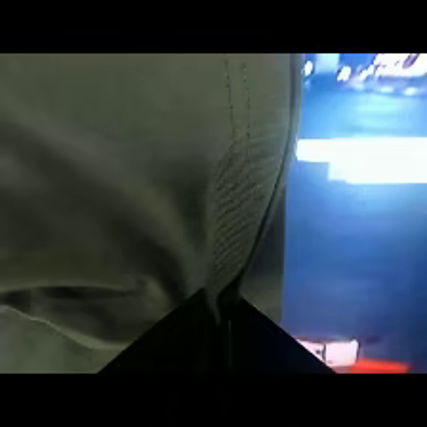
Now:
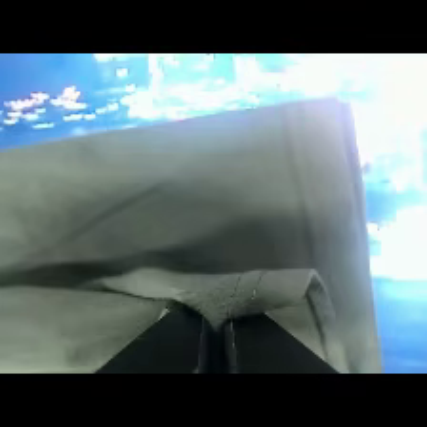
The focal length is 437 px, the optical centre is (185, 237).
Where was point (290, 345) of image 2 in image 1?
on the gripper
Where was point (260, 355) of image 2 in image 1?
on the gripper
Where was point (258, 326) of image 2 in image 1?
on the gripper
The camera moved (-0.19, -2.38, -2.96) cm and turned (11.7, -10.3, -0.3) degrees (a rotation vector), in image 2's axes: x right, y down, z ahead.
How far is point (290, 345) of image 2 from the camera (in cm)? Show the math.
Match in image 1: it moves with the camera, so can't triangulate
Depth: about 11.5 cm
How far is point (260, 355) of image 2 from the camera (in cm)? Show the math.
Match in image 1: it moves with the camera, so can't triangulate
Depth: about 11.1 cm
